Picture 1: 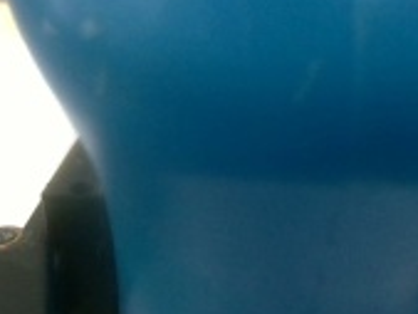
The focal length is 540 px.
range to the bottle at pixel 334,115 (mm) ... 49
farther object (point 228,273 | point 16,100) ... point 16,100
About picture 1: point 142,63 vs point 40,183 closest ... point 142,63
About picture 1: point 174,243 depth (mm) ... 64
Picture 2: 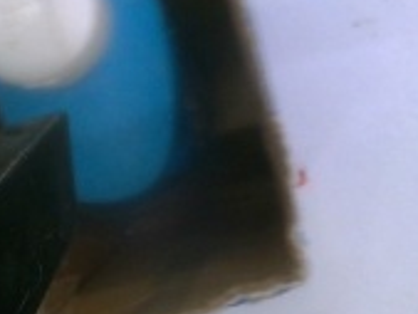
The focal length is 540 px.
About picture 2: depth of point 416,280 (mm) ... 309
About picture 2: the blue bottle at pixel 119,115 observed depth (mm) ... 146
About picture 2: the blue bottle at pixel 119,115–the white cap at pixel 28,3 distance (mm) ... 41
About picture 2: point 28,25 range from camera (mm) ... 114
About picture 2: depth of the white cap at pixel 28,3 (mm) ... 113
